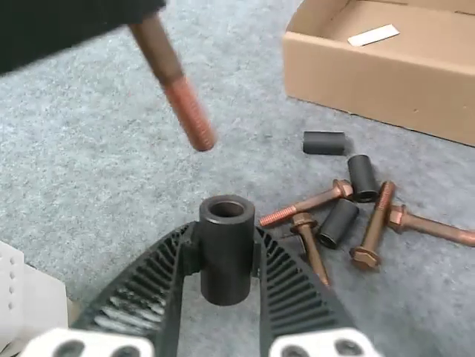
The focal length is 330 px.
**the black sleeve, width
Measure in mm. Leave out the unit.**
20

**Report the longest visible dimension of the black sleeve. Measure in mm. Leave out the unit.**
43

